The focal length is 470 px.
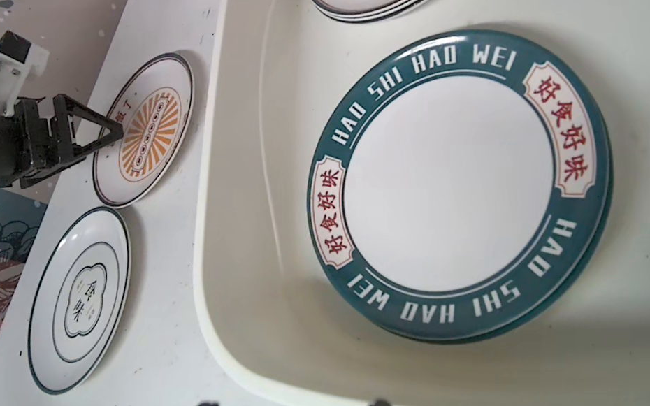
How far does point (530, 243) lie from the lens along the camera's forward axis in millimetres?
256

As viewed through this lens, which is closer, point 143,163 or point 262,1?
point 262,1

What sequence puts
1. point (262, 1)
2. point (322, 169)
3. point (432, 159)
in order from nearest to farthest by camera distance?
point (432, 159) < point (322, 169) < point (262, 1)

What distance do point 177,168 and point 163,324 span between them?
0.490 ft

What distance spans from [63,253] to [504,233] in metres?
0.496

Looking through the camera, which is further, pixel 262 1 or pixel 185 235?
pixel 185 235

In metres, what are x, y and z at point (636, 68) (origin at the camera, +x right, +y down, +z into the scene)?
(0.167, -0.069, 0.262)

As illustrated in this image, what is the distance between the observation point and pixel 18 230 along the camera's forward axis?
2.222 feet

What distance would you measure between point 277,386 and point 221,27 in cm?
24.2

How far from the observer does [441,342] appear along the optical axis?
0.261 m

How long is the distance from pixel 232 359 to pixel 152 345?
210 millimetres

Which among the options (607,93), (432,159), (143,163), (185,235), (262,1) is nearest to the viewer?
(607,93)

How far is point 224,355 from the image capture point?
0.834 ft

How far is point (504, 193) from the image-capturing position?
0.904 feet

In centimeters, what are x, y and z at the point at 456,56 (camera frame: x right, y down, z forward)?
(8.4, -9.0, 30.6)

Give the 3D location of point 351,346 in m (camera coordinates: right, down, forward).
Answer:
(0.015, 0.082, 0.304)

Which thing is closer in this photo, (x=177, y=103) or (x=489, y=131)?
(x=489, y=131)

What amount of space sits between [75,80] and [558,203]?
2.366 feet

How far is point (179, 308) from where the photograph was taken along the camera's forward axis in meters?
0.423

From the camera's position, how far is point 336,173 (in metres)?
0.337

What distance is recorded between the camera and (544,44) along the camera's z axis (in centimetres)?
29.5

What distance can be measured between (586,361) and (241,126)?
24.0 cm

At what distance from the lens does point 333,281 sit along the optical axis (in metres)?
0.307
